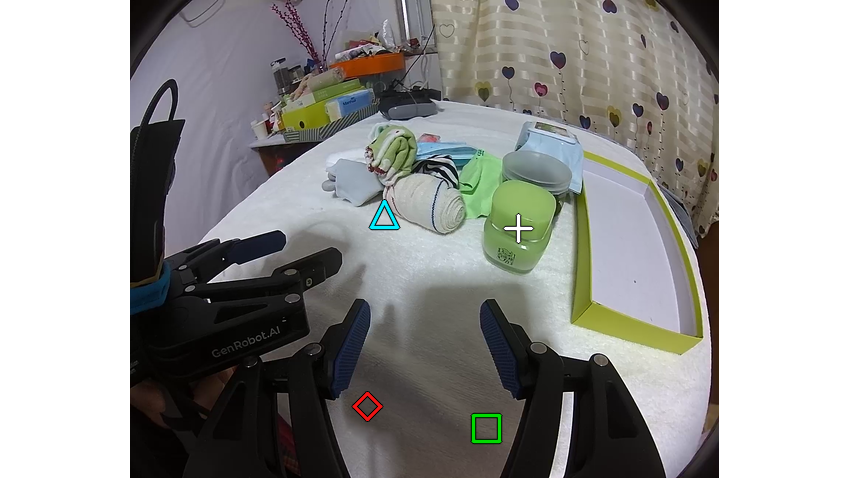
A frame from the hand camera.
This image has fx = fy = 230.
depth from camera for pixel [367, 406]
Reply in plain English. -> From the viewpoint of this photo, pixel [367, 406] is 12 centimeters away.
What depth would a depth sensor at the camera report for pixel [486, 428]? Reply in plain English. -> Judging by eye, pixel [486, 428] is 10 centimeters from the camera.
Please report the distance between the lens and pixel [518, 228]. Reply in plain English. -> The camera sees pixel [518, 228] at a depth of 14 centimeters.
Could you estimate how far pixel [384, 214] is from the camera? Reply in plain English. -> The camera is separated from pixel [384, 214] by 24 centimeters.
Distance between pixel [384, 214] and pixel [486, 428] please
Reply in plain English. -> The straight-line distance between pixel [384, 214] and pixel [486, 428] is 22 centimeters.
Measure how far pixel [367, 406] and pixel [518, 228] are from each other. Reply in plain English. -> From pixel [367, 406] to pixel [518, 228] it is 16 centimeters.
